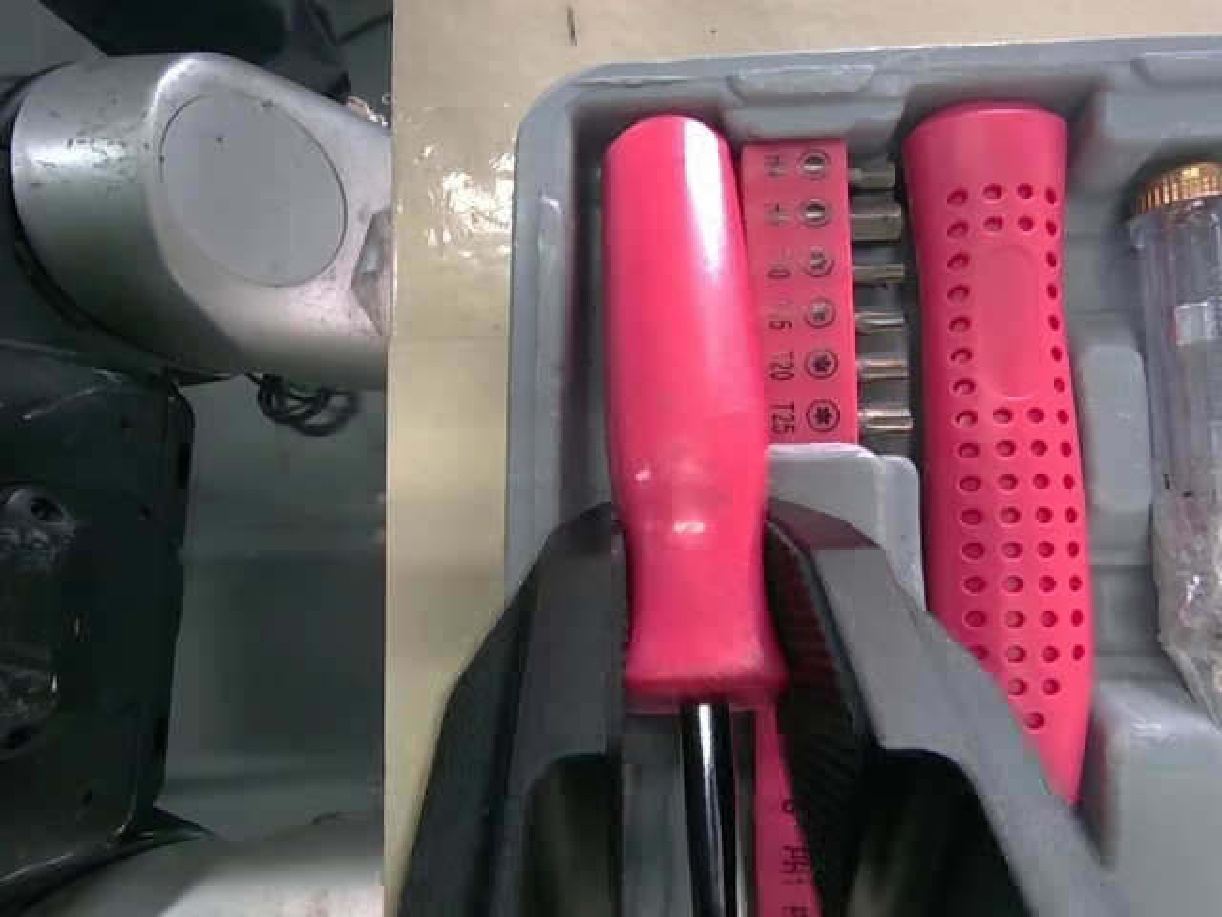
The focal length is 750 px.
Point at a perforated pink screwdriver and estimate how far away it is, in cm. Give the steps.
Location: (993, 342)
Opposite edges: (925, 459), (1079, 450)
Apparent size = sqrt((1079 - 925)^2 + (459 - 450)^2) = 154 px
Physical size: about 2.2 cm
Distance from the camera = focal length * physical size / apparent size = 750 * 2.2 / 154 = 10.7 cm
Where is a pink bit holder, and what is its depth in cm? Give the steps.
Location: (821, 285)
Opposite edges: (791, 142), (808, 444)
Apparent size = sqrt((808 - 791)^2 + (444 - 142)^2) = 302 px
Physical size: about 4.8 cm
Distance from the camera = focal length * physical size / apparent size = 750 * 4.8 / 302 = 11.9 cm
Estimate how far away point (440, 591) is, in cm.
12.7
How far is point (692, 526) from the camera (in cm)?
8.7
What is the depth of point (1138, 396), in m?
0.114
